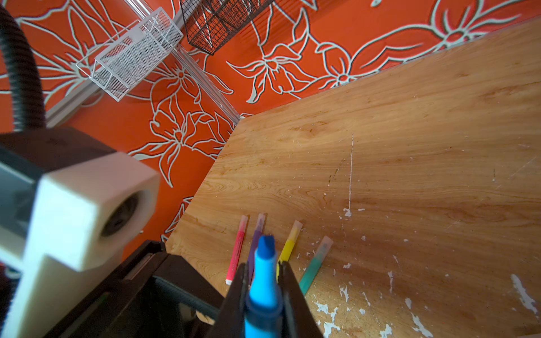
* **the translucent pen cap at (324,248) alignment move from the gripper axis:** Right 91 mm; down 154 mm.
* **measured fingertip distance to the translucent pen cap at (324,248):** 234 mm.
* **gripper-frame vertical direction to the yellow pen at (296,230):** Down.
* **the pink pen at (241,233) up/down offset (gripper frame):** Down 232 mm.
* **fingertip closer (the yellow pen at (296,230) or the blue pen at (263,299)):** The blue pen.
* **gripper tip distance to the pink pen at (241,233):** 350 mm.
